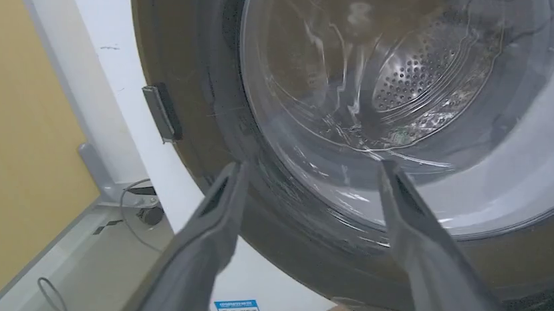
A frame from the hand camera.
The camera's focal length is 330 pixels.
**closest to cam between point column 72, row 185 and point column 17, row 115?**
point column 17, row 115

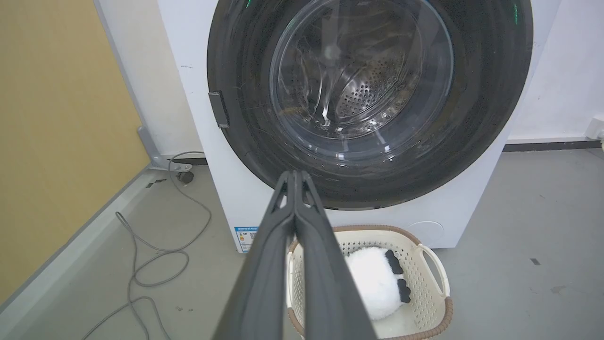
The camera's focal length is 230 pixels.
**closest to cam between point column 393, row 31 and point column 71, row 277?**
point column 393, row 31

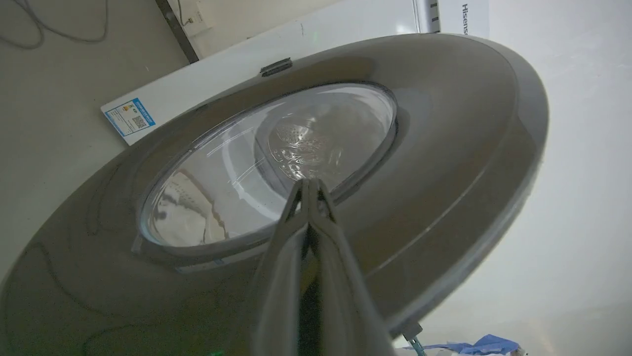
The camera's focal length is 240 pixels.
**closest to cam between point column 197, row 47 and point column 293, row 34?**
point column 293, row 34

